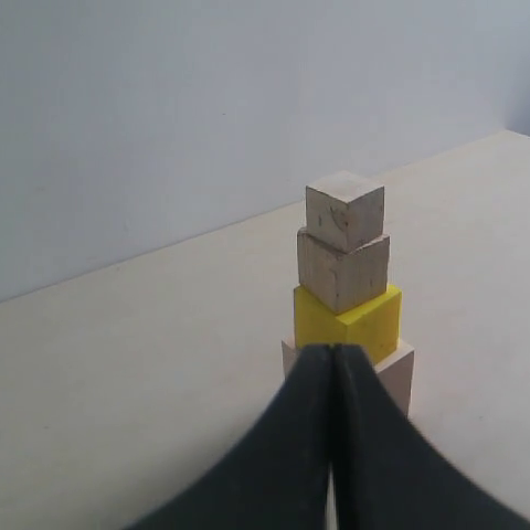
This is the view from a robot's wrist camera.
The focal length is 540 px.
- If the picture were mirrored top-to-bottom, would the yellow cube at pixel (371, 325) then sit nearer the bottom edge than the smaller pale wood cube at pixel (345, 201)?
- No.
- Suppose the smaller pale wood cube at pixel (345, 201) gets nudged to the left in the picture; would it end up more centred?
- Yes.
